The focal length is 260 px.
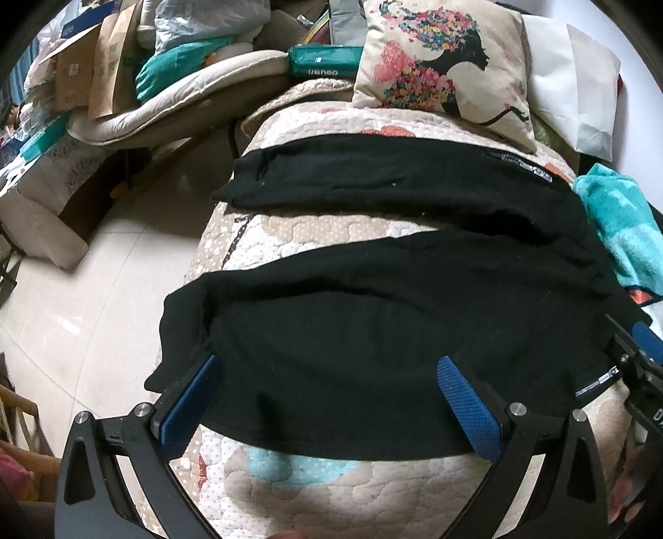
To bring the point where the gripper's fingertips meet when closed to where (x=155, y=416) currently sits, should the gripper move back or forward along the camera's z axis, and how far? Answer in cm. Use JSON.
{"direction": "back", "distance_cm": 7.1}

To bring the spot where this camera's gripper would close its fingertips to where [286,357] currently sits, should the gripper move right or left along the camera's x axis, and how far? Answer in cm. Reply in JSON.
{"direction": "left", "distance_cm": 2.7}

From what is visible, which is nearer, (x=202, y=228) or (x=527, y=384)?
(x=527, y=384)

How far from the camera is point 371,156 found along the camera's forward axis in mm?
265

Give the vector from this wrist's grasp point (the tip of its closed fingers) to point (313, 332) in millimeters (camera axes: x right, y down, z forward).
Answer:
(-11, -1, 27)

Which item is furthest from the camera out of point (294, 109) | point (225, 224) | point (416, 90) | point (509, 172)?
point (294, 109)

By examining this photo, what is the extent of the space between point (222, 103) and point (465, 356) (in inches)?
20.96

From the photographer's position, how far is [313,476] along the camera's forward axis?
113mm

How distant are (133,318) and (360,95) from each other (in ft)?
2.381

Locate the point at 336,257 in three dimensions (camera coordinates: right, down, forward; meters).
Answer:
(0.004, -0.015, 0.181)

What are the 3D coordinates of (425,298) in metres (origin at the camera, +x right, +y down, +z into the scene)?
(0.067, 0.014, 0.171)

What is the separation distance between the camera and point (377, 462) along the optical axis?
0.386ft

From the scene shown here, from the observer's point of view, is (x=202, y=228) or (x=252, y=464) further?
(x=202, y=228)

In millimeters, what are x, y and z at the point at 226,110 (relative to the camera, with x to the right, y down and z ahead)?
(-202, -325, 384)

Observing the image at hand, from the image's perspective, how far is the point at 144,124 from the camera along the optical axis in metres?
0.355

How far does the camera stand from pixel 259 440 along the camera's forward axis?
12.4 cm

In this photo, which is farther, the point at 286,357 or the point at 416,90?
the point at 416,90

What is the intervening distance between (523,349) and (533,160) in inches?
15.99

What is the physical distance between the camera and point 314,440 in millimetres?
124

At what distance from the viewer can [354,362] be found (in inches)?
5.84

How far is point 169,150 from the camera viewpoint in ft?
3.128

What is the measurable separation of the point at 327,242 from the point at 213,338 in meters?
0.113

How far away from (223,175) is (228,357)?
88.1 centimetres

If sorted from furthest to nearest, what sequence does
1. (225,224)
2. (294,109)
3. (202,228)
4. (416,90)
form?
(202,228)
(294,109)
(416,90)
(225,224)

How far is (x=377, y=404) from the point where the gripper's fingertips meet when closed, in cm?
4.7

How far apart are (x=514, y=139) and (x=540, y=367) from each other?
1.388 feet

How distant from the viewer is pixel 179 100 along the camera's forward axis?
1.098 feet
